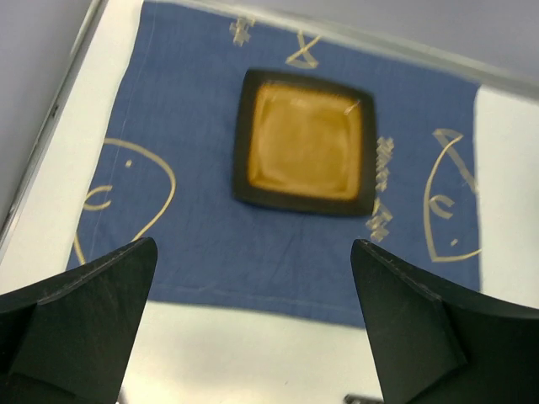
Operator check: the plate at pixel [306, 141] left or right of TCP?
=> Right.
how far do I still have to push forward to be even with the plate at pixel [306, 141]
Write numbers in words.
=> Twenty-eight centimetres.
